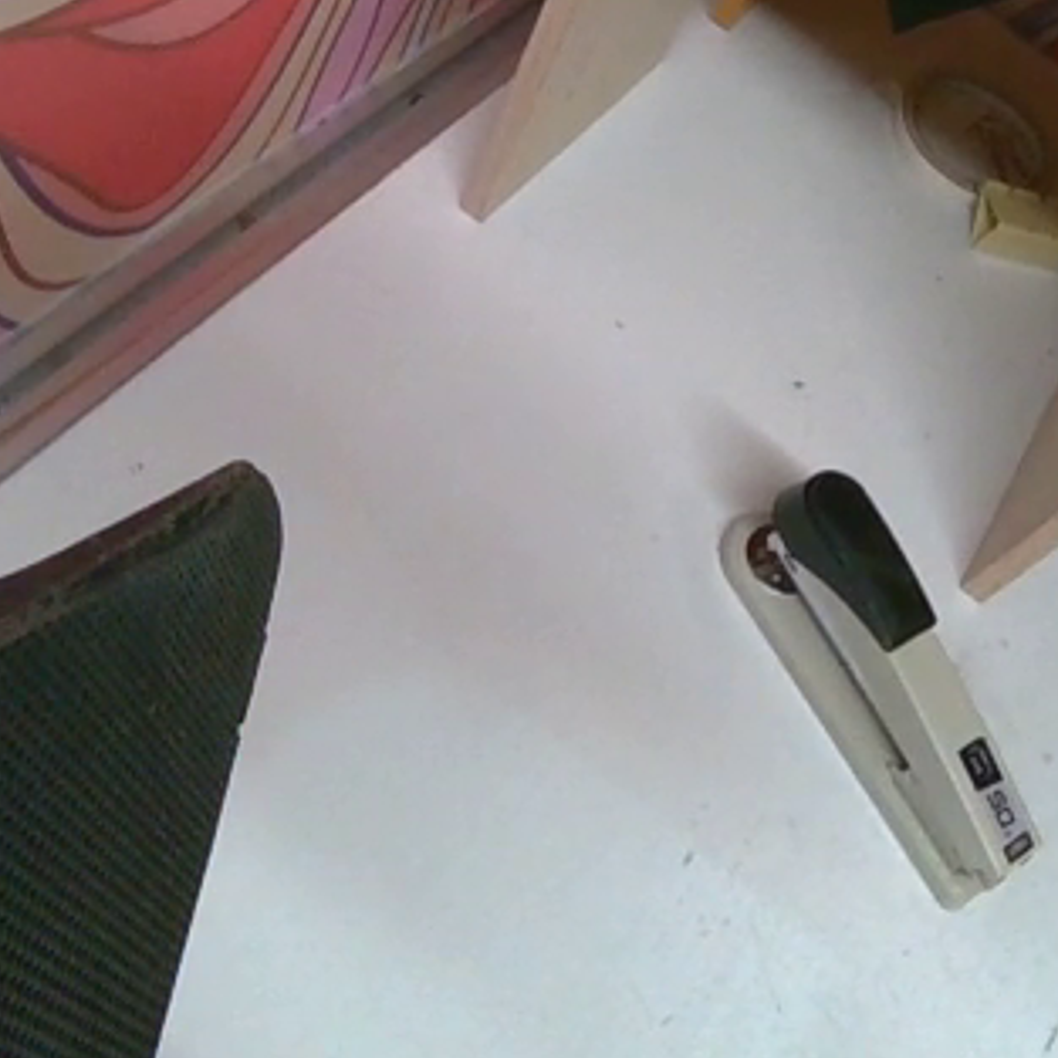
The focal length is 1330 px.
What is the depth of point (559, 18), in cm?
45.0
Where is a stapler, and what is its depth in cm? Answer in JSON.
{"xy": [819, 572], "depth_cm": 45.4}
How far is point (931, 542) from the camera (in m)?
0.54
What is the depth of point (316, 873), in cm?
38.1
